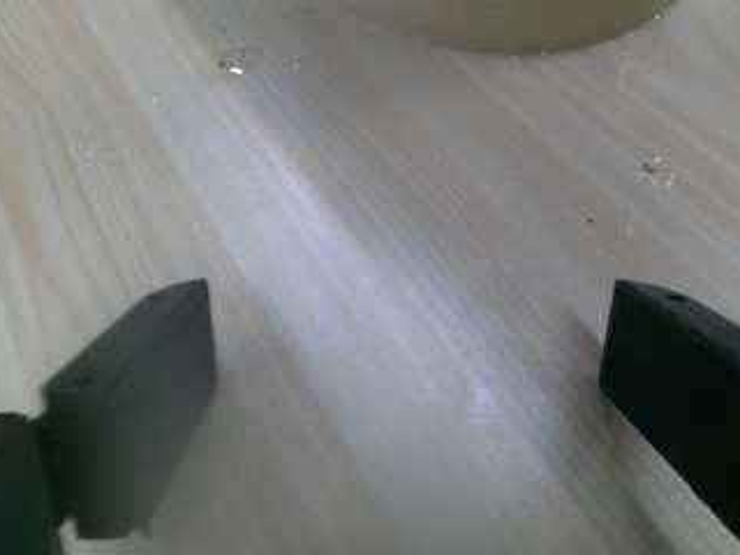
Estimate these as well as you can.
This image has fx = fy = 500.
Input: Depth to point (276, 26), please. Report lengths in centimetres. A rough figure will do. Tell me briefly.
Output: Depth: 15 centimetres.
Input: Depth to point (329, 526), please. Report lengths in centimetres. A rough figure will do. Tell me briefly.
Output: Depth: 9 centimetres.
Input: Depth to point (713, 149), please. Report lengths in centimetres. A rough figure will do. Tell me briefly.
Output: Depth: 13 centimetres.
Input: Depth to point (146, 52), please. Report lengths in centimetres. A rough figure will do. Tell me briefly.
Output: Depth: 14 centimetres.
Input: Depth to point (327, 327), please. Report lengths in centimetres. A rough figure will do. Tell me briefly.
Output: Depth: 11 centimetres.
